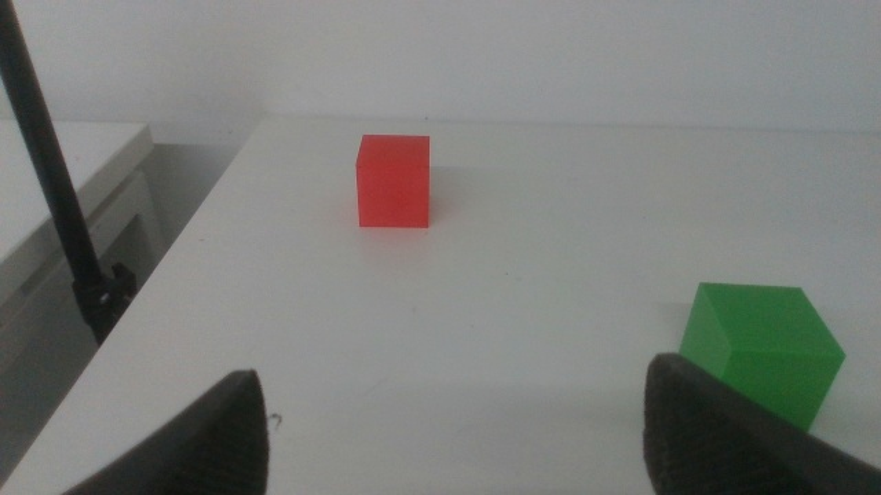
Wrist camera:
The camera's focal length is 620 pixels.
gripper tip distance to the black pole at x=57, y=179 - 40.3 cm
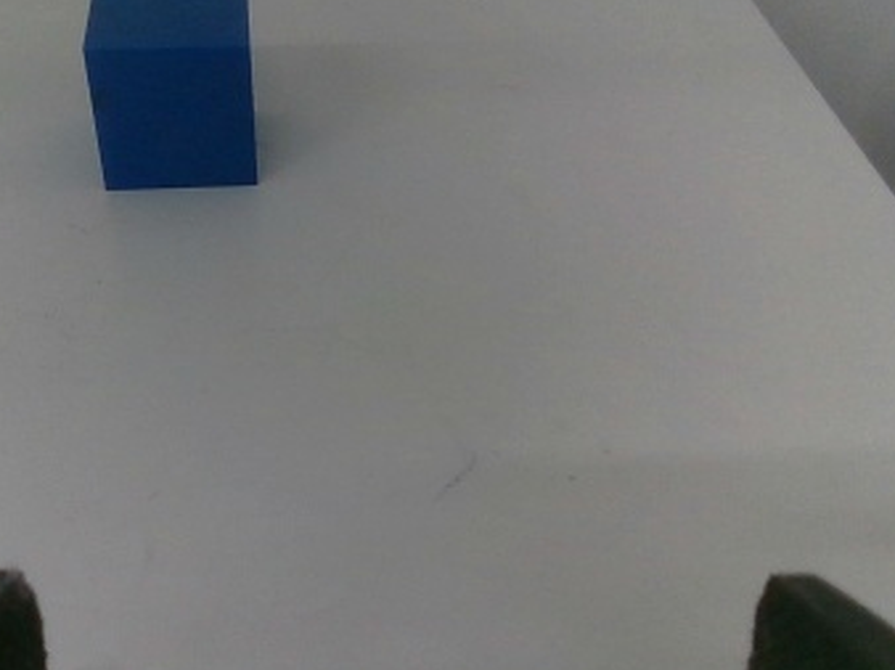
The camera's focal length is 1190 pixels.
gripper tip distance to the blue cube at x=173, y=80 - 28.0 cm
